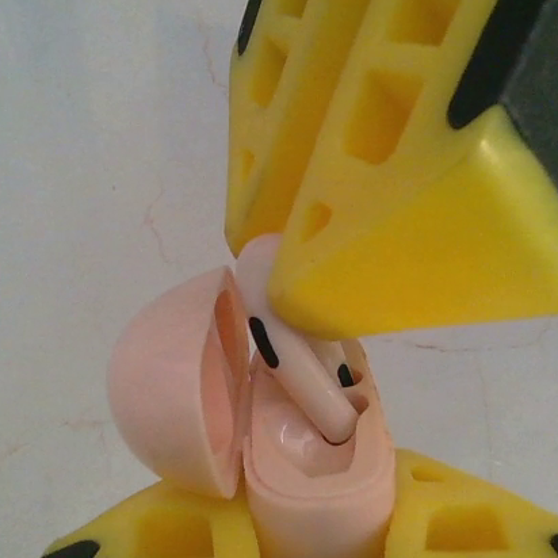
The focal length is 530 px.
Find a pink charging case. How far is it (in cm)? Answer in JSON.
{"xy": [318, 501], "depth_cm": 6.2}
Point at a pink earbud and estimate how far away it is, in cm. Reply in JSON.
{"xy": [309, 386], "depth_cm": 7.5}
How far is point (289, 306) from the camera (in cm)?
7.0
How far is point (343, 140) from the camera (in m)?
0.062
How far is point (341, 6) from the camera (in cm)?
7.1
